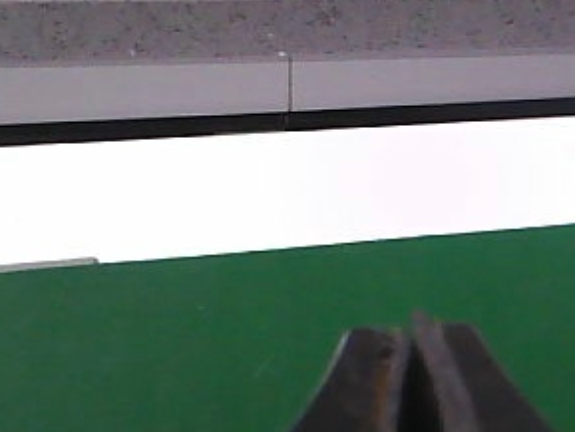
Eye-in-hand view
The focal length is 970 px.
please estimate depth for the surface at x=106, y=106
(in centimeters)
59.4 centimeters.
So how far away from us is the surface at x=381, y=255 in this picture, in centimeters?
42.3 centimeters.
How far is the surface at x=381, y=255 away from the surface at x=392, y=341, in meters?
0.311 meters.
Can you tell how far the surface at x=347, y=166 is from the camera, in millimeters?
580 millimeters.
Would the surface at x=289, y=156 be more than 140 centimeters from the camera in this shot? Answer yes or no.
No.
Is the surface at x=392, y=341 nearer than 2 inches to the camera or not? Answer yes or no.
No.
